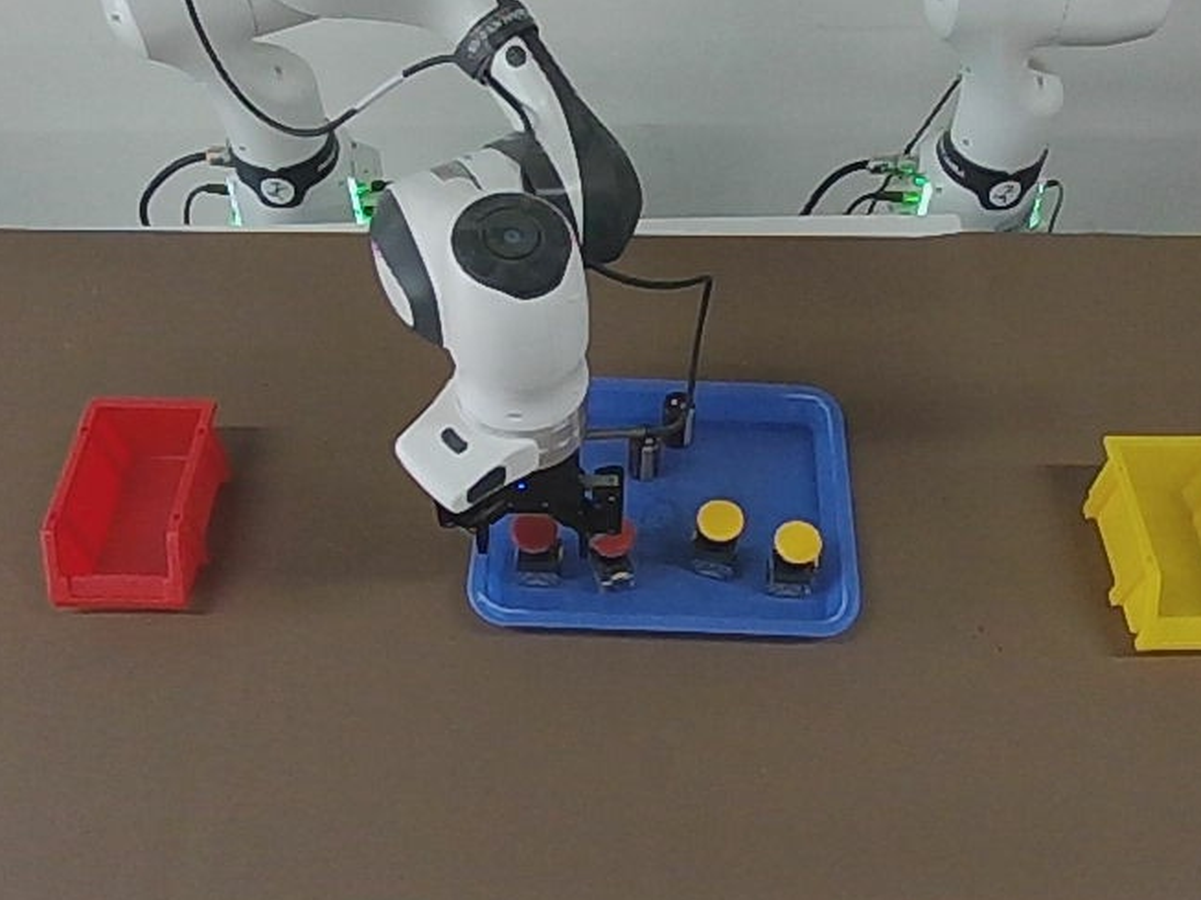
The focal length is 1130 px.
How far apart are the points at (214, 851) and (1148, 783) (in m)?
0.727
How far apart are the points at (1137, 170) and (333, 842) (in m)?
1.802
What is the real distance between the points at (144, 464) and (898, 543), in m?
0.698
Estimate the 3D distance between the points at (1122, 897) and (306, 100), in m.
1.084
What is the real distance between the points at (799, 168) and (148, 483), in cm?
129.3
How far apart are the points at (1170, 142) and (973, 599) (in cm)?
131.7
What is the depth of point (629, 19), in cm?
173.5
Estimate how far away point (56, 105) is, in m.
1.819
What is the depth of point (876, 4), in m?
1.728
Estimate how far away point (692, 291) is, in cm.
120.5
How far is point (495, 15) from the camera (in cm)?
74.1
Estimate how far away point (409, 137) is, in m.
1.902
